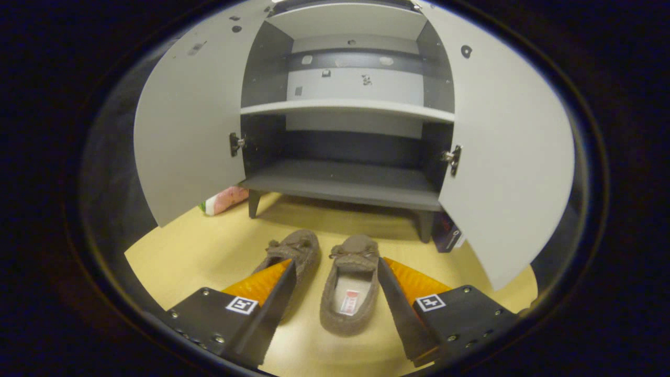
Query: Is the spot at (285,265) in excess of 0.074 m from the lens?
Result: Yes.
